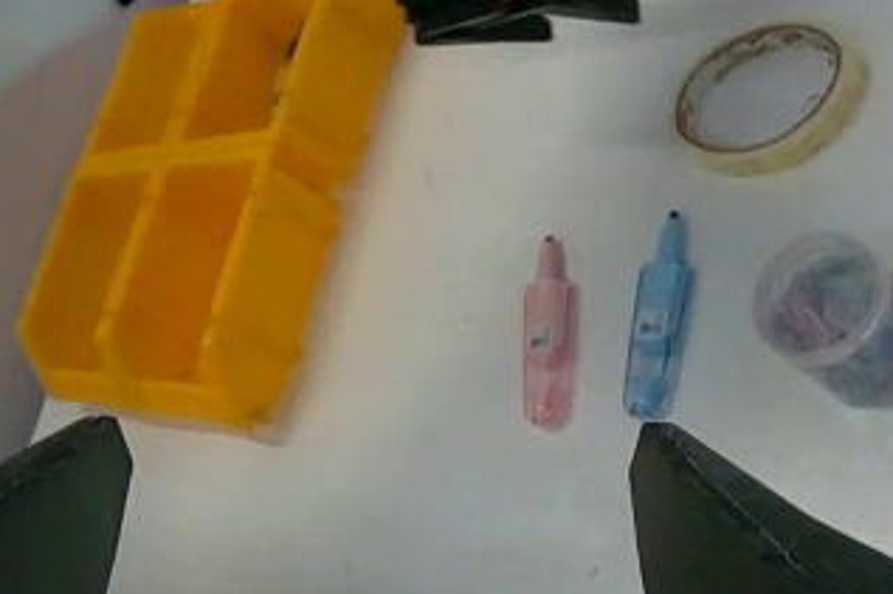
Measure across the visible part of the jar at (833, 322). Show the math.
Physical size ≈ 5.6 cm
Edge pixels: (800, 367), (882, 259)
Apparent size = √((882 − 800)² + (367 − 259)²) = 136 px
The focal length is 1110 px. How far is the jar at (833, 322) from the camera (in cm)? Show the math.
Distance from the camera = focal length × physical size ÷ apparent size = 1110 × 5.6 ÷ 136 = 45.7 cm
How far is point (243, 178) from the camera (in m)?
0.759
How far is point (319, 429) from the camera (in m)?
0.702
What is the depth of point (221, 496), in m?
0.740
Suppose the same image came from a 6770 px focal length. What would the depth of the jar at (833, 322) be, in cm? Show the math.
Distance from the camera = focal length × physical size ÷ apparent size = 6770 × 5.6 ÷ 136 = 278.8 cm
